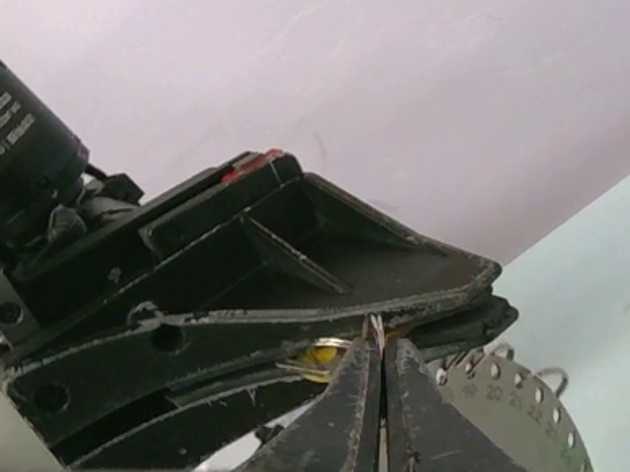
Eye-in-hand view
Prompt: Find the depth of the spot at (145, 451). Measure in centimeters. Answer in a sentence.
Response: Along the camera's viewing axis, the spot at (145, 451) is 18.7 centimeters out.

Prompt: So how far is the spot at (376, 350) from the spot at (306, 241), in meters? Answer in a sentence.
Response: A string stretched from the spot at (376, 350) to the spot at (306, 241) would measure 0.080 meters.

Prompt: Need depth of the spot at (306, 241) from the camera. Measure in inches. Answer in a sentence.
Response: The z-distance from the camera to the spot at (306, 241) is 8.2 inches.

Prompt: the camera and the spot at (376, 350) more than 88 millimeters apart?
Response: yes

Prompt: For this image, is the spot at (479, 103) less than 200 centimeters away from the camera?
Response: yes

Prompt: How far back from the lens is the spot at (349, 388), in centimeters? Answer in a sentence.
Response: The range from the camera to the spot at (349, 388) is 10.9 centimeters.

